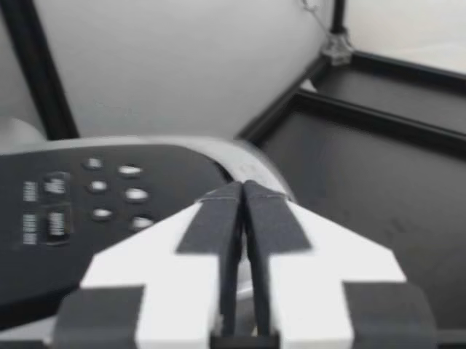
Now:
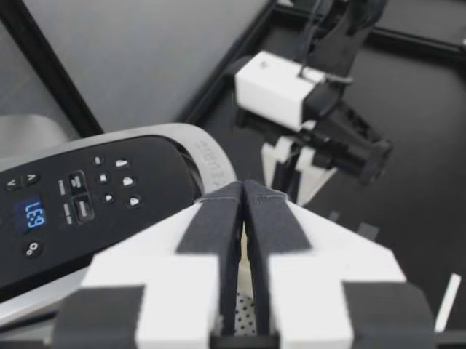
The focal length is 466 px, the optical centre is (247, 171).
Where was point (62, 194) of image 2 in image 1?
[28, 200]
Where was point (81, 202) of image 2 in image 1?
[56, 214]
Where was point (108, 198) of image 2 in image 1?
[101, 213]
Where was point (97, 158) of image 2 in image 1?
[93, 159]
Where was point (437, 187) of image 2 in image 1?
out of view
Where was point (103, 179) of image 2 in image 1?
[98, 187]
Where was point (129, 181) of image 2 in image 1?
[139, 194]
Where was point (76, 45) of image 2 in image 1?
[82, 71]
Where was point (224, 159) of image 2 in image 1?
[281, 189]
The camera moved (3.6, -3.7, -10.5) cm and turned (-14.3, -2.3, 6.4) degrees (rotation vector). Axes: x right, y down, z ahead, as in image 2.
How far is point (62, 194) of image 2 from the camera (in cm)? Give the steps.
In image 1: (28, 200)
Lens distortion: small
Corrected for the turn = (28, 200) rotated by (14.3, 2.3, -6.4) degrees = (47, 107)
Disparity in y = 107 - 194 = -87 px
Pixels from centre = 107 - 171 = -64 px
Depth = (focal length * move down - pixels from centre * move ahead) / disparity = (466 * (-3.7) - (-64) * (-10.5)) / (-87) = (-1724.2 - 672) / (-87) = -2396.2 / (-87) = 27.5 cm
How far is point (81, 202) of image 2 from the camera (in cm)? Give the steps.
In image 1: (56, 214)
Lens distortion: small
Corrected for the turn = (56, 214) rotated by (14.3, 2.3, -6.4) degrees = (76, 117)
Disparity in y = 117 - 202 = -85 px
Pixels from centre = 117 - 171 = -54 px
Depth = (focal length * move down - pixels from centre * move ahead) / disparity = (466 * (-3.7) - (-54) * (-10.5)) / (-85) = (-1724.2 - 567) / (-85) = -2291.2 / (-85) = 27.0 cm
